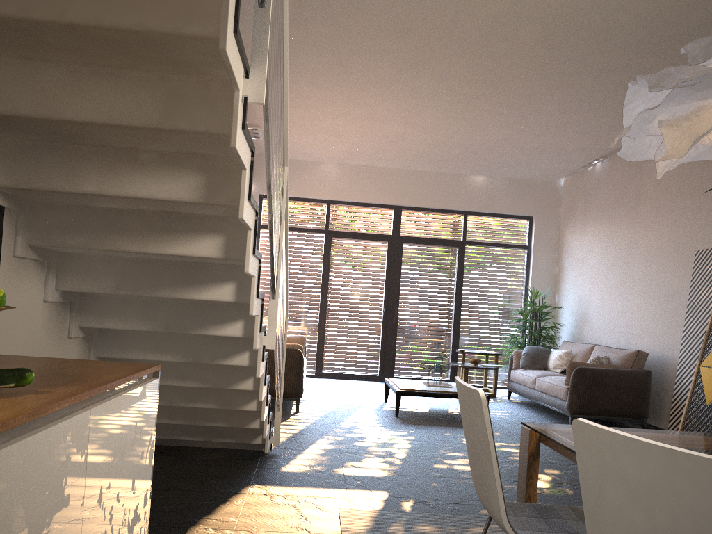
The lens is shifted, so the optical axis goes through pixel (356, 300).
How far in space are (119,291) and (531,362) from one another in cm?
682

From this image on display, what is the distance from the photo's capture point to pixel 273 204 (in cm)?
271

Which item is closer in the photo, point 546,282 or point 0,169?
point 0,169

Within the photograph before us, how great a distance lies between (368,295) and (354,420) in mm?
4029

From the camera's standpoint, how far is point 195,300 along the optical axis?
2.74 meters

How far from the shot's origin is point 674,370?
6.75 metres

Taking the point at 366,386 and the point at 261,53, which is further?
the point at 366,386

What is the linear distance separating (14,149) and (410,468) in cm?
337

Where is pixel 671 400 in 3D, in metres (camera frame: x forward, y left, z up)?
(6.77, -3.47, -1.09)

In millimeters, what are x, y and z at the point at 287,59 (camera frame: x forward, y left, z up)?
(2748, 306, 1077)

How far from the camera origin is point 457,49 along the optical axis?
5.25 m

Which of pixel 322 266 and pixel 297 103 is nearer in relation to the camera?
pixel 297 103

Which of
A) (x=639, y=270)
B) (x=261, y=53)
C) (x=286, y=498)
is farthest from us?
(x=639, y=270)

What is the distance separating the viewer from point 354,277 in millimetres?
10164

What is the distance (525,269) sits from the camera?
33.9 ft

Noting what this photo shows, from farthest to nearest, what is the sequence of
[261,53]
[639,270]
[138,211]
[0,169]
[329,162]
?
[329,162]
[639,270]
[138,211]
[0,169]
[261,53]

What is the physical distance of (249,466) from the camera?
4295 millimetres

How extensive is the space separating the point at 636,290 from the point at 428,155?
3338 millimetres

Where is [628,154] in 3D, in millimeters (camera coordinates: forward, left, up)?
(2118, -939, 505)

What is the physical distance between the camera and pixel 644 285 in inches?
295

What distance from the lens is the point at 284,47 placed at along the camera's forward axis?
270cm

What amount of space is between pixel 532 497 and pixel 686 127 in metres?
1.49

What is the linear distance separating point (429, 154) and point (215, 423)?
575cm
